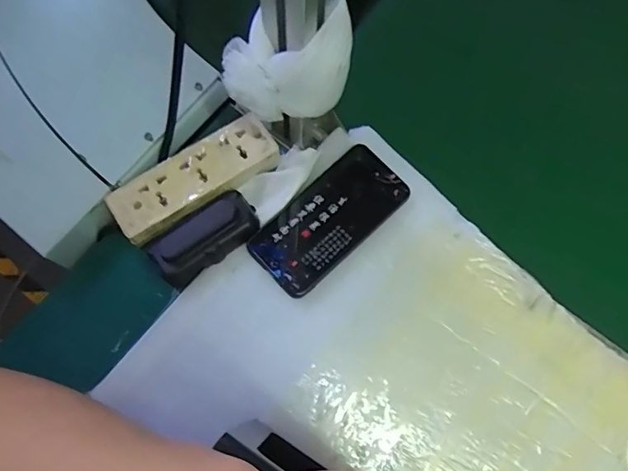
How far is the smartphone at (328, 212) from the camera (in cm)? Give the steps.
Edge pixels: (271, 277), (388, 167)
Real size across the view ≈ 15.2 cm
Apparent size = √((388 − 271)² + (277 − 167)²) = 161 px
Focal length ≈ 470 px
Distance = focal length × real size ÷ apparent size = 470 × 15.2 ÷ 161 = 44.4 cm
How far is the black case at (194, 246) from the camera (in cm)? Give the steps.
Edge pixels: (159, 271), (249, 204)
Real size across the view ≈ 10.5 cm
Apparent size = √((249 − 159)² + (271 − 204)²) = 112 px
Distance = focal length × real size ÷ apparent size = 470 × 10.5 ÷ 112 = 44.1 cm
